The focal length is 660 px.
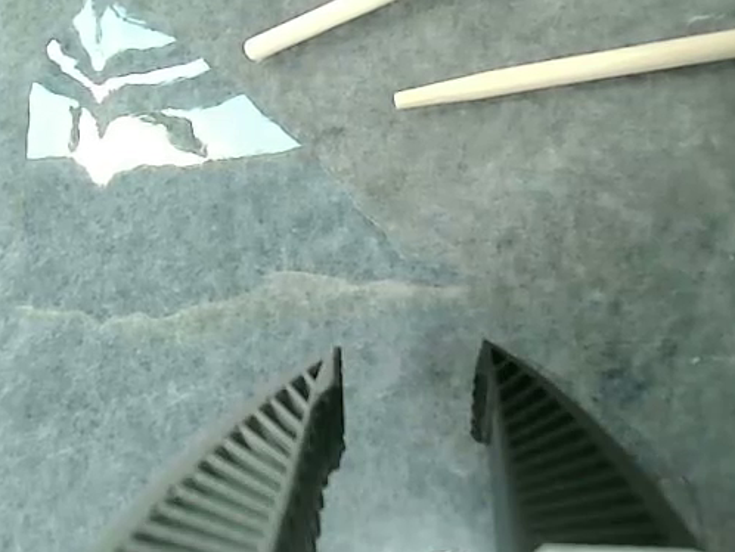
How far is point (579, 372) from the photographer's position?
13.7cm

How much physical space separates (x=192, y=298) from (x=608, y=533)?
12.0 centimetres

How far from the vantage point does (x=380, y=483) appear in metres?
0.15

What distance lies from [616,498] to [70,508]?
0.14 meters

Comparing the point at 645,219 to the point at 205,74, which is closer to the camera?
the point at 645,219

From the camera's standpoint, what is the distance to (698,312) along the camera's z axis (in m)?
0.13

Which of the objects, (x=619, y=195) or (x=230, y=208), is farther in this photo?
(x=230, y=208)

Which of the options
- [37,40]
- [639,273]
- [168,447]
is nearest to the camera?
[639,273]

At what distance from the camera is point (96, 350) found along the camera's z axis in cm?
18.0

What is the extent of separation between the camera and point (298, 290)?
162 mm

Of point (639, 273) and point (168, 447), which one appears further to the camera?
point (168, 447)

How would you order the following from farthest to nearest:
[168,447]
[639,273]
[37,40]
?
[37,40], [168,447], [639,273]

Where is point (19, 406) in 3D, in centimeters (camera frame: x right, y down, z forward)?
(-9.4, 3.5, 18.5)

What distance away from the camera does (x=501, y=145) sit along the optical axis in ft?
0.49

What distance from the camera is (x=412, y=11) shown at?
0.16 meters

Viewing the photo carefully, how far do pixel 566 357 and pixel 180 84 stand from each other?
0.409 ft

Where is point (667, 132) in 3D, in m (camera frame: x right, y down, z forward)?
(0.063, -0.030, 0.138)

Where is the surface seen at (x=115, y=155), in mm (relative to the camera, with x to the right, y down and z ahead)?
(-70, -33, 188)

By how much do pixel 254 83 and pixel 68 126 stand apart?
6.0cm

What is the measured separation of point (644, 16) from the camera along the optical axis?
144mm

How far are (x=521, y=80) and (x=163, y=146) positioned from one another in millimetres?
97

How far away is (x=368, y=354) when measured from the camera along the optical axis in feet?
0.50

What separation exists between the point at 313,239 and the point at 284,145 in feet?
0.09
